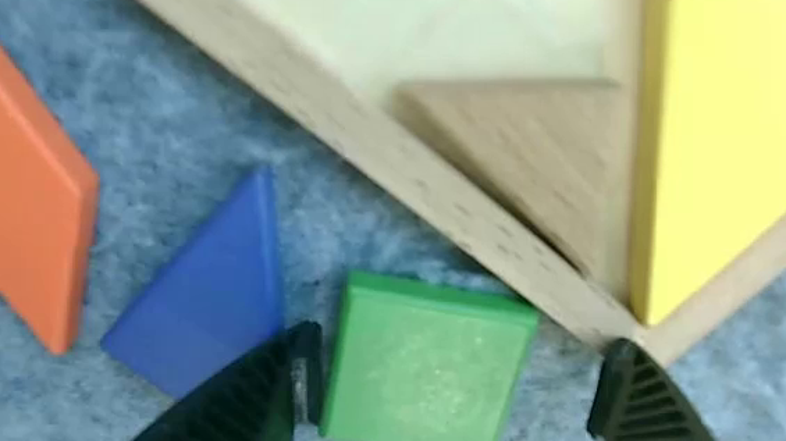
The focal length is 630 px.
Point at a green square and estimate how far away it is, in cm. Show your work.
Position in the image: (430, 356)
Opposite edges: (336, 353), (514, 384)
Apparent size = √((514 - 336)² + (384 - 353)²) = 181 px
Actual size ≈ 3.4 cm
Distance = focal length · actual size / apparent size = 630 · 3.4 / 181 = 11.8 cm
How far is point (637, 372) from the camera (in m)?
0.10
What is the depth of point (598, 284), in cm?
11.1
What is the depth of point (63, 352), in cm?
11.7
